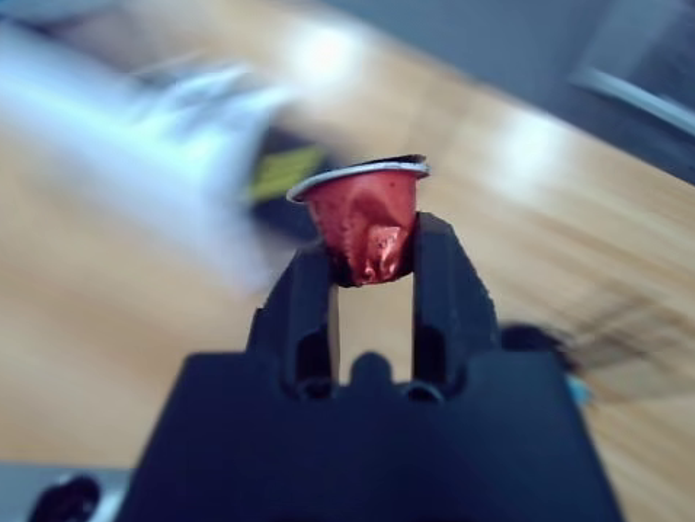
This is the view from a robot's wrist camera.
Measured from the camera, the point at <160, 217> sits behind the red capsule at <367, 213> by 25.8 centimetres.
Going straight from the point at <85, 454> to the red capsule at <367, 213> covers 40.8 centimetres.
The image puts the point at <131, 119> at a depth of 27.3 centimetres.
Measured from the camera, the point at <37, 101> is 29.0 centimetres away.
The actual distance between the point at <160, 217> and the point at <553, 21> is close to 200.4 centimetres.
